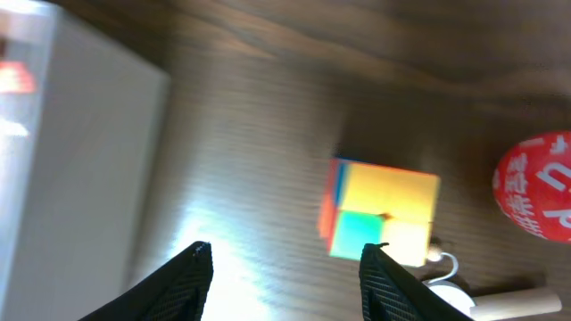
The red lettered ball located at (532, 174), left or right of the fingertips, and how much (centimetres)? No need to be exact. 13 cm to the right
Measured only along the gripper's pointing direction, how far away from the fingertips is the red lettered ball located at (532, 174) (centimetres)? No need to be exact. ~7 cm
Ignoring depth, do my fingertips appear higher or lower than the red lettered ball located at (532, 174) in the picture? lower
